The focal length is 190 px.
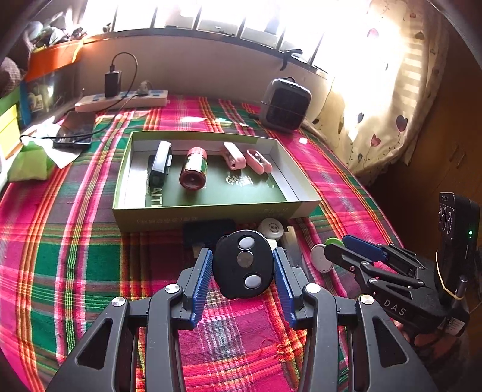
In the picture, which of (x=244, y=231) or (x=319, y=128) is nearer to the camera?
(x=244, y=231)

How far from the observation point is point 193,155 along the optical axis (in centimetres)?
22.1

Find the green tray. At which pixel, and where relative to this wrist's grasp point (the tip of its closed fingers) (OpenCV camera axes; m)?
(210, 212), offset (-0.028, -0.027, 0.043)

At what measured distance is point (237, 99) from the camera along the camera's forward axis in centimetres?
55.4

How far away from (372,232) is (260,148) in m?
0.26

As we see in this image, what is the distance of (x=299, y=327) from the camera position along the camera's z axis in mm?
64

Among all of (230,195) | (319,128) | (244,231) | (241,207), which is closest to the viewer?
(244,231)

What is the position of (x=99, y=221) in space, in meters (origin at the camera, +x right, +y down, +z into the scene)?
(-0.149, 0.018, 0.156)

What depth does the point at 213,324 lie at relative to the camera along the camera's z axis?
130mm

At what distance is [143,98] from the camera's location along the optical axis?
1.134ft

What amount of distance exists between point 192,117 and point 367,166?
24.49 inches

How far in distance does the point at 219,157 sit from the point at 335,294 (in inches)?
9.95

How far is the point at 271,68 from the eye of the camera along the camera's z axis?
0.49 m

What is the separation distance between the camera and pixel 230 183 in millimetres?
250

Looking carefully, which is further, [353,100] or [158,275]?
[353,100]

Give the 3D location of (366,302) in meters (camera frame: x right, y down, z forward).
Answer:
(0.057, 0.044, 0.061)

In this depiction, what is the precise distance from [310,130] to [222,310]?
0.58 metres

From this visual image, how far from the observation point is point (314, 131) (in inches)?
21.36
